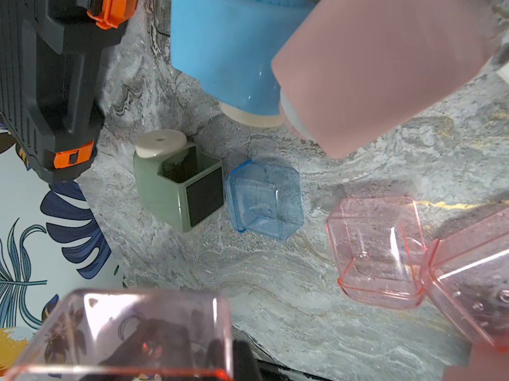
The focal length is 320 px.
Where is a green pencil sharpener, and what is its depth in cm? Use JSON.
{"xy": [162, 167], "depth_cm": 28.6}
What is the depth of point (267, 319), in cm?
35.1
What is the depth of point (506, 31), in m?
0.15
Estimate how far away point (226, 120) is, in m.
0.29
